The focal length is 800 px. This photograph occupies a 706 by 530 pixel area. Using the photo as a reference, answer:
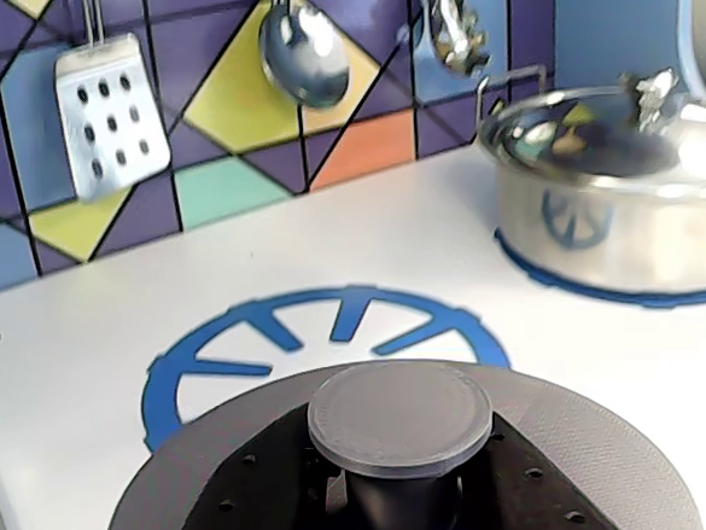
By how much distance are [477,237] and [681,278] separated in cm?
8.3

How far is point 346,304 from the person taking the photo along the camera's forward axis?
10.07 inches

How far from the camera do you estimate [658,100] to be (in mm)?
252

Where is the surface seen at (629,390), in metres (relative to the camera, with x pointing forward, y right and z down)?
(0.197, 0.071, 0.032)

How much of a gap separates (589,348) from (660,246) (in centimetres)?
3.9

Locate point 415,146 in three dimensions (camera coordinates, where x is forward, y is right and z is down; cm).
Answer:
(38.5, 3.1, -5.8)

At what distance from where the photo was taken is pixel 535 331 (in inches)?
9.00

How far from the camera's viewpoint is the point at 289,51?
0.309m

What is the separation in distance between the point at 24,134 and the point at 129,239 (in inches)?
2.34

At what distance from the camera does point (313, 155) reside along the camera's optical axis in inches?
13.90

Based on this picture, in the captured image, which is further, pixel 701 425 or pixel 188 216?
pixel 188 216

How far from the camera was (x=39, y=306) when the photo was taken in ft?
0.917

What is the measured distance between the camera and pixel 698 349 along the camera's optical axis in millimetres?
212

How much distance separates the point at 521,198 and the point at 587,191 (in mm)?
30

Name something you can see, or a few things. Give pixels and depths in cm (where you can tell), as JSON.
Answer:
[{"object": "ladle", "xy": [303, 52], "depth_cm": 31.2}, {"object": "white counter", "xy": [94, 342], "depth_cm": 25.1}, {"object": "dark gray lid", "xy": [600, 464]}, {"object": "blue burner ring", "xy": [322, 308]}, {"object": "slotted spatula", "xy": [110, 108], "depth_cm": 28.0}]

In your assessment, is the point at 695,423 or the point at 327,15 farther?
the point at 327,15

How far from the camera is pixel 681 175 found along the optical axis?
0.728ft
